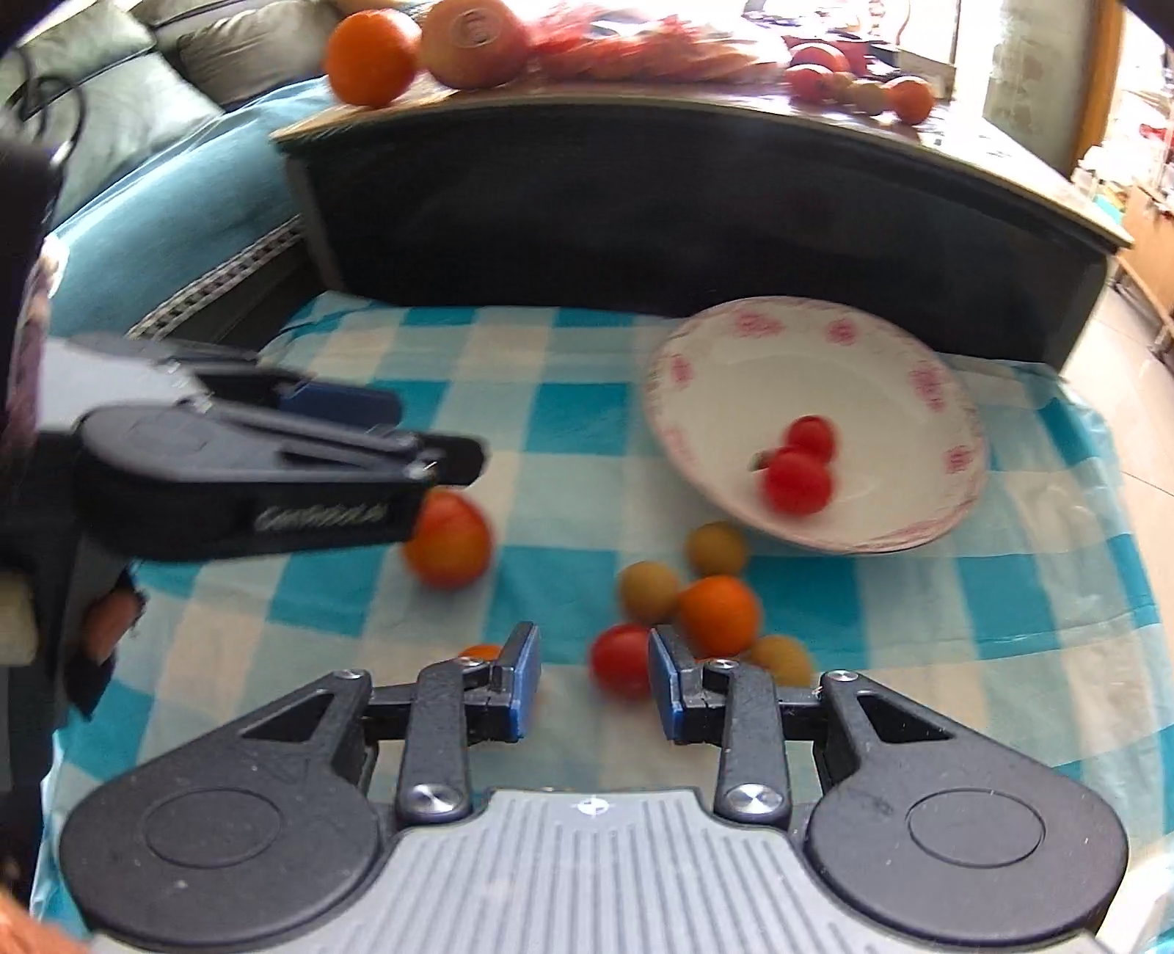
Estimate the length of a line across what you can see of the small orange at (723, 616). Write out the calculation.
True size ≈ 3.3 cm
Endpoints: (677, 616), (761, 616)
Size in pixels = 761 - 677 = 84 px
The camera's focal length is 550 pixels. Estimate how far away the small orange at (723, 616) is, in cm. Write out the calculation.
Distance = focal length · true size / size in pixels = 550 · 3.3 / 84 = 21.6 cm
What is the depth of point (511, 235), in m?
0.343
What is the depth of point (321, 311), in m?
0.397
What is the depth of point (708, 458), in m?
0.262
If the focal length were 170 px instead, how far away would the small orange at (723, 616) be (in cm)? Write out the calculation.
Distance = focal length · true size / size in pixels = 170 · 3.3 / 84 = 6.7 cm
